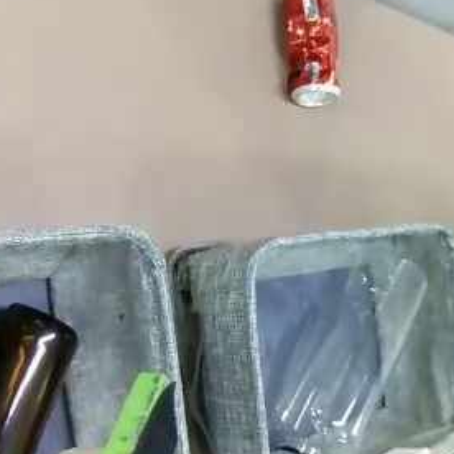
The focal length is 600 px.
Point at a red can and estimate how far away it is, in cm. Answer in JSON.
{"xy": [313, 38], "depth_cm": 58.5}
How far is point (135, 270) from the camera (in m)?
0.357
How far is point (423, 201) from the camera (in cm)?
75.0
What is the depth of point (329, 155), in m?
0.639
